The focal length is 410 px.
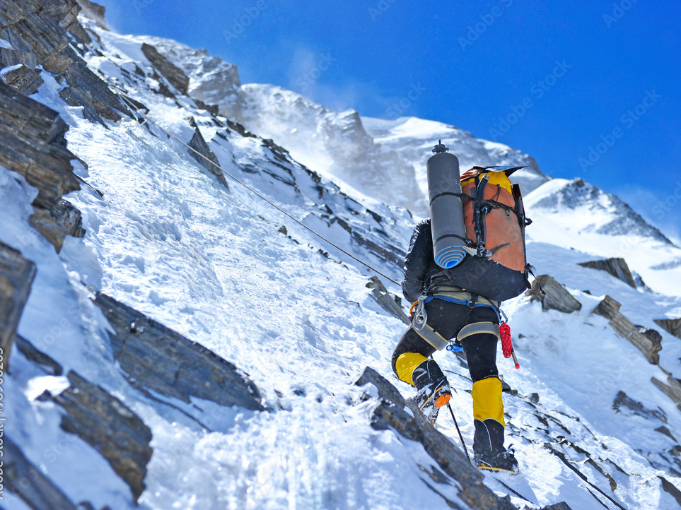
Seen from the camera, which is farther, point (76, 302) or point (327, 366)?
point (327, 366)

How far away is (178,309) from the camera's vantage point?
3091 millimetres

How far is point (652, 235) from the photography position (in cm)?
6785

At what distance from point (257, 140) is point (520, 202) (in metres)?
18.8

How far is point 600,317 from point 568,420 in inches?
202

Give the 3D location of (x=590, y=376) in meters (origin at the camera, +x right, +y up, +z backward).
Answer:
(6.47, -3.14, -10.55)

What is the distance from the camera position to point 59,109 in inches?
253

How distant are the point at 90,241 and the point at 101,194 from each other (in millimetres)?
1262

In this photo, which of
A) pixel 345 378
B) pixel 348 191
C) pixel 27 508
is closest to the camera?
pixel 27 508

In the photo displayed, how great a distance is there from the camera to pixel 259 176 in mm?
15941

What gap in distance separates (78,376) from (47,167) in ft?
5.21

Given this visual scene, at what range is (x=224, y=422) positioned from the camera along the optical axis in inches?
91.8

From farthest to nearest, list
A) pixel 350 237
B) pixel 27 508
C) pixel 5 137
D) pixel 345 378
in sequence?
pixel 350 237
pixel 345 378
pixel 5 137
pixel 27 508

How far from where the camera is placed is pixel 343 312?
6407mm

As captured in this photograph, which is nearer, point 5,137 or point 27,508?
point 27,508

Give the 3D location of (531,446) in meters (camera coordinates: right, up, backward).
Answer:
(2.15, -2.15, -4.58)

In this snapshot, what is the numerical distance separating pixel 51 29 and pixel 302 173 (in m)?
12.0

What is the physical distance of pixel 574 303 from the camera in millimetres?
12136

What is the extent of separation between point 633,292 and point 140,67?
84.7 ft

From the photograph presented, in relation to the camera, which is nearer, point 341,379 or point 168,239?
point 341,379

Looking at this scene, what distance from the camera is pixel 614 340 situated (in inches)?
442

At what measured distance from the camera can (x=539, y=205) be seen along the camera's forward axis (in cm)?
7826

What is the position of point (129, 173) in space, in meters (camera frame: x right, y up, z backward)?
(-3.04, 1.17, -5.78)
